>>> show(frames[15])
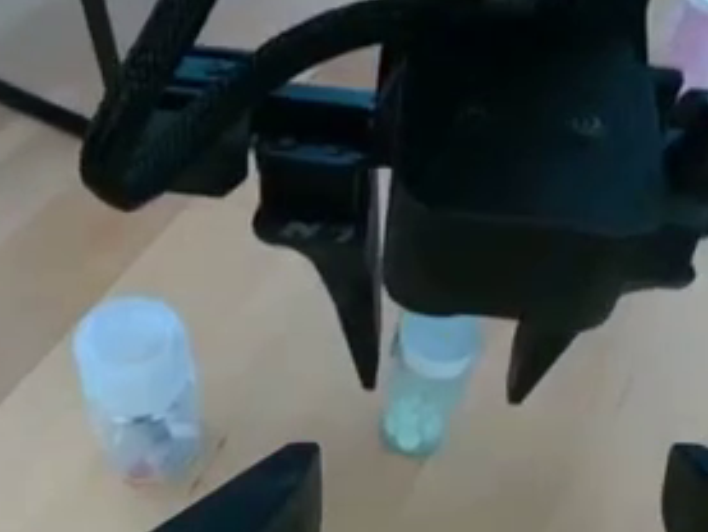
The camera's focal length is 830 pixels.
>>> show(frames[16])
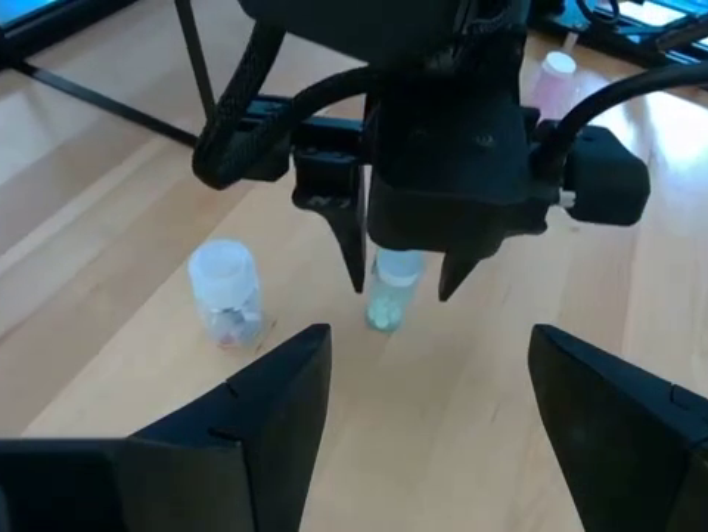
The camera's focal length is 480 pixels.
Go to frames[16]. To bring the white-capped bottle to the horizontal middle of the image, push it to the right.
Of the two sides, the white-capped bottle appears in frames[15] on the left.
